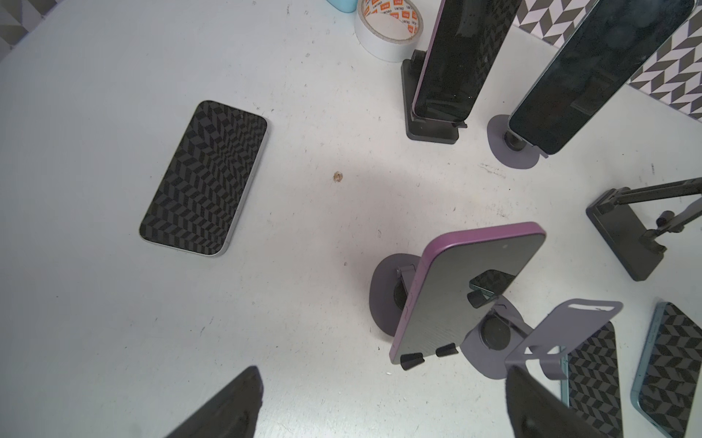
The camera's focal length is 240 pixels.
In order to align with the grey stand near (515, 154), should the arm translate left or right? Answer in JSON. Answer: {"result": "right"}
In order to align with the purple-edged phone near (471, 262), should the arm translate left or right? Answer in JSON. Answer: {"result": "right"}
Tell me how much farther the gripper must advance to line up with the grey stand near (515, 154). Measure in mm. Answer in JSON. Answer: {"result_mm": 302}
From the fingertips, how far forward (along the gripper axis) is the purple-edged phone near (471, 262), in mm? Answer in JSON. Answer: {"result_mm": 48}
